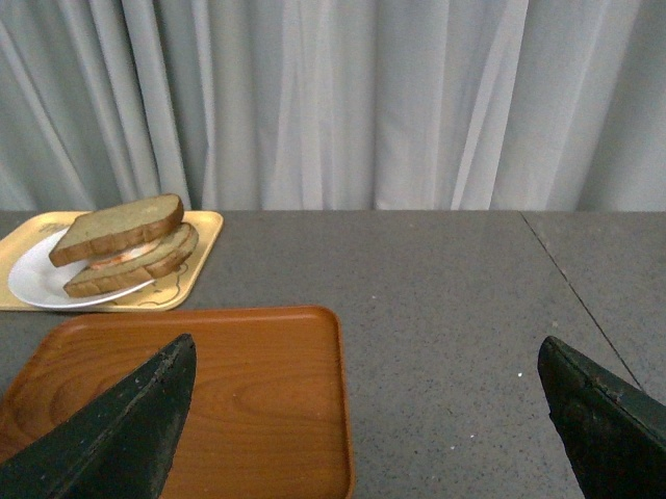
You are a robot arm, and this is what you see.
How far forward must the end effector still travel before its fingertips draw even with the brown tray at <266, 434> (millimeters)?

Approx. 147 mm.

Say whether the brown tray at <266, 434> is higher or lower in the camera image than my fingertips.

In the camera image, the brown tray at <266, 434> appears lower than the fingertips.

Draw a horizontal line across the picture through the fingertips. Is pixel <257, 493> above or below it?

Pixel <257, 493> appears below the fingertips in the picture.

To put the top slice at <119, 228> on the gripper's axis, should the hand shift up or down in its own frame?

To aim directly at the top slice at <119, 228>, the end effector must shift, in its own frame, down.

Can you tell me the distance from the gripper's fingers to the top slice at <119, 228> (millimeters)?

About 448 mm straight-line.

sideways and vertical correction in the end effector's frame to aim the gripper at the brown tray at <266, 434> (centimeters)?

Move the gripper 6.4 cm left and 23.3 cm down.

